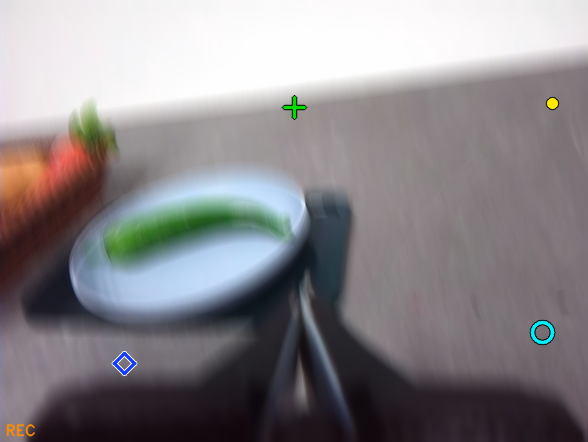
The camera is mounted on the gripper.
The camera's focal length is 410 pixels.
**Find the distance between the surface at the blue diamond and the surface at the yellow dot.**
around 55.5 cm

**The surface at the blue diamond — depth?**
around 28.5 cm

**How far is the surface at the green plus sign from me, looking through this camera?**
around 68.4 cm

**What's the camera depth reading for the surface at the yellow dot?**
around 52.3 cm

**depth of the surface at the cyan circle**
around 24.9 cm

